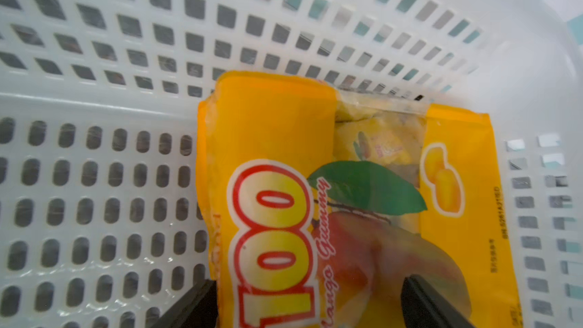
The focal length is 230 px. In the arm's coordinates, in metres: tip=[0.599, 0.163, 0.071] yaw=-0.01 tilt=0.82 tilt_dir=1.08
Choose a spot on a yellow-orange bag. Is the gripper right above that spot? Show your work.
Yellow-orange bag: pixel (307, 179)
Spot straight below the gripper: (311, 297)
Offset right in the image ≈ -0.007 m
Offset up in the image ≈ 0.044 m
Image right, in the arm's axes = (cos(yaw), sin(yaw)) = (cos(-0.01), sin(-0.01)) = (1.000, -0.010)
Image up, in the arm's axes = (-sin(yaw), cos(yaw)) = (0.010, 1.000)
Move = offset right * image right + offset up * image up = -0.007 * (1.000, -0.010) + 0.044 * (0.010, 1.000) = (-0.007, 0.044) m
Target = tip + move = (0.599, 0.163) + (-0.007, 0.044) = (0.592, 0.207) m
Length of the move = sqrt((-0.007)^2 + 0.044^2) = 0.045 m
Lined up (within 0.02 m)? 0.045 >= 0.02, so no
